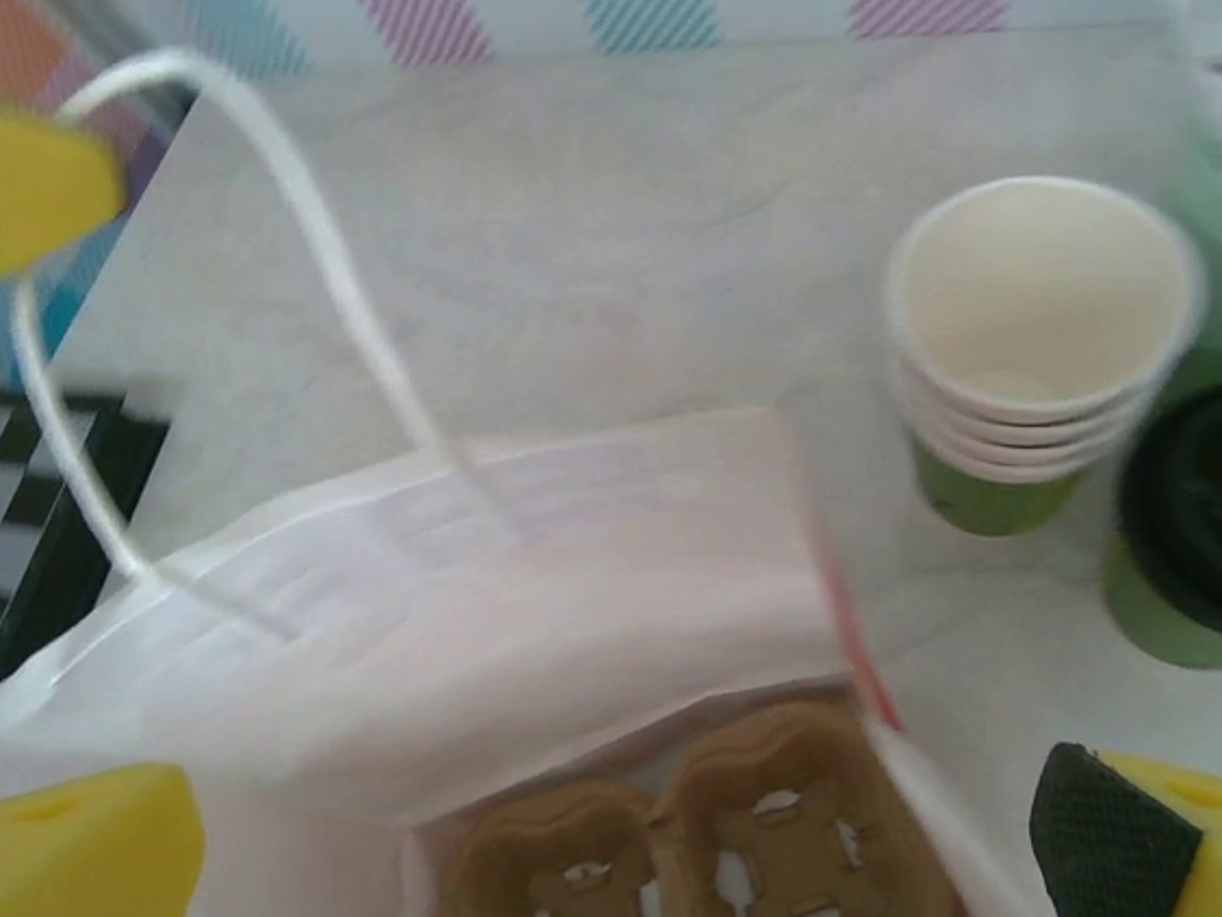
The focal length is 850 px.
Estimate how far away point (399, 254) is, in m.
0.585
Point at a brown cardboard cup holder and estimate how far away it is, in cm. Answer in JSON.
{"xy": [846, 913], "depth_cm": 34.5}
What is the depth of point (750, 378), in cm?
46.4
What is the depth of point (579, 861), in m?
0.377
